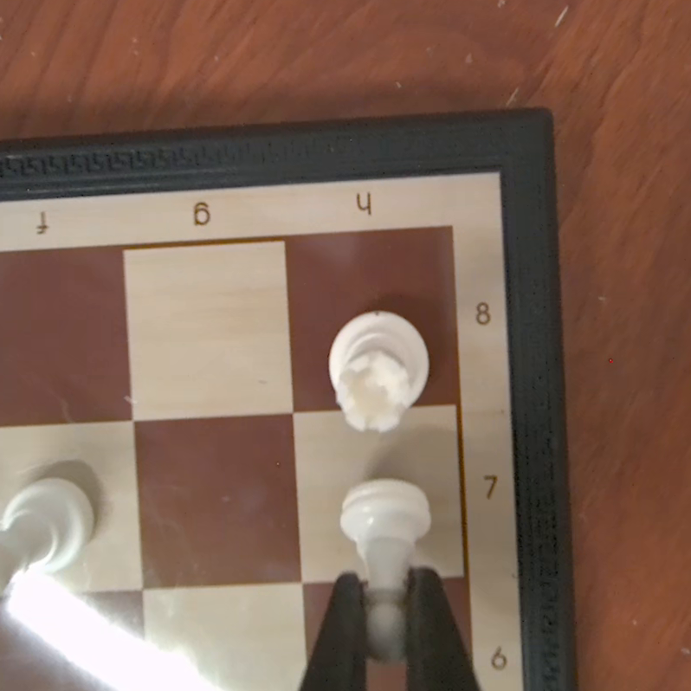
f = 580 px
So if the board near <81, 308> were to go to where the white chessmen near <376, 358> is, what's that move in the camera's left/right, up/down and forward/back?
2.2 inches to the right, 0.3 inches down, 0.3 inches back
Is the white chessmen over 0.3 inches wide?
yes
